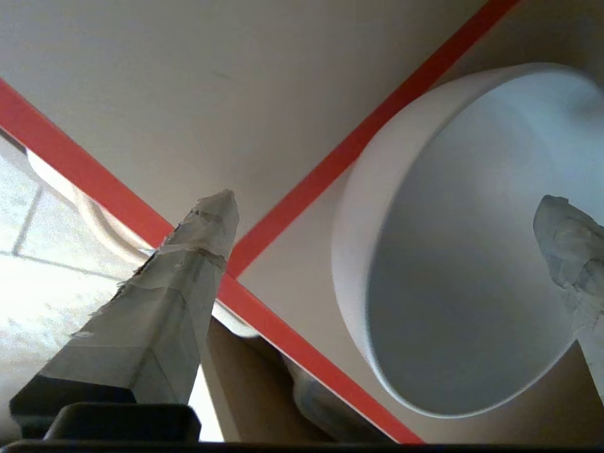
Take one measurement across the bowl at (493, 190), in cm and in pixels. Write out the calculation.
True size ≈ 10.4 cm
Opposite edges: (393, 397), (555, 65)
Size in the image = √((555 − 393)² + (397 − 65)²) = 369 px
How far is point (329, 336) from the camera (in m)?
0.182
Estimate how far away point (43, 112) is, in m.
0.111
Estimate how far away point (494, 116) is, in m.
0.145
